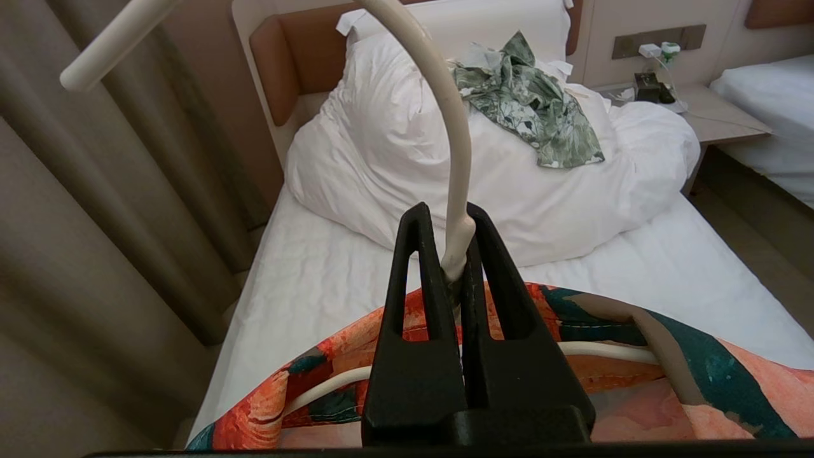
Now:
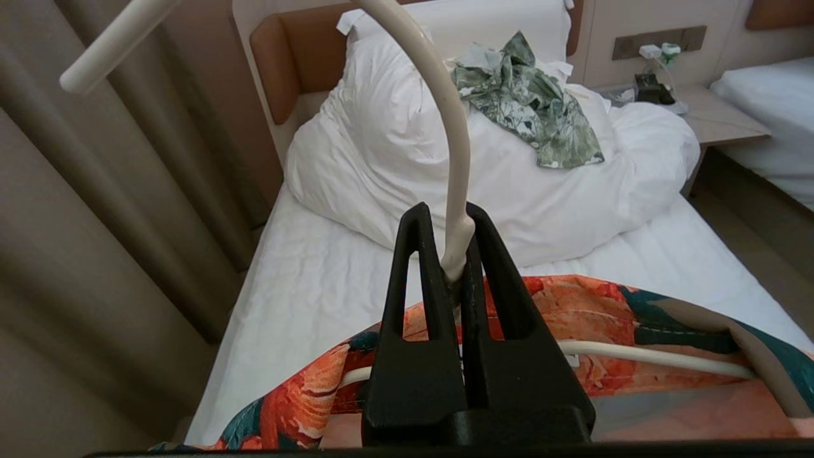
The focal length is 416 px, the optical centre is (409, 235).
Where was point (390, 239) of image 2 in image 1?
[391, 239]
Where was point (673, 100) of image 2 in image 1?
[672, 99]
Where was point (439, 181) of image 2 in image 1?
[440, 182]
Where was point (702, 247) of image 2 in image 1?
[703, 246]
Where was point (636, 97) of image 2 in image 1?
[636, 96]
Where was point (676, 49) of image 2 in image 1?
[676, 48]
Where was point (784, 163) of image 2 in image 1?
[785, 161]
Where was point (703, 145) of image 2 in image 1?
[703, 144]
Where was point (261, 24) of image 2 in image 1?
[260, 26]
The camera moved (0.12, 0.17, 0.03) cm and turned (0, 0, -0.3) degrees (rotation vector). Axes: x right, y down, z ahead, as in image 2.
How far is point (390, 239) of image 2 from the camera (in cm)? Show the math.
Same point in image 1: (391, 239)
Lens distortion: small
Without the rotation = (391, 239) rotated by (0, 0, 0.3) degrees = (391, 239)
Disparity in x = 391 - 390 = 1 px, too small to triangulate
Depth by eye ≈ 104.9 cm
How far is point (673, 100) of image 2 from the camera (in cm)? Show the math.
Same point in image 1: (672, 99)
Lens distortion: small
Without the rotation = (672, 99) rotated by (0, 0, 0.3) degrees = (673, 100)
Disparity in x = 673 - 673 = 0 px, too small to triangulate
Depth by eye ≈ 168.0 cm
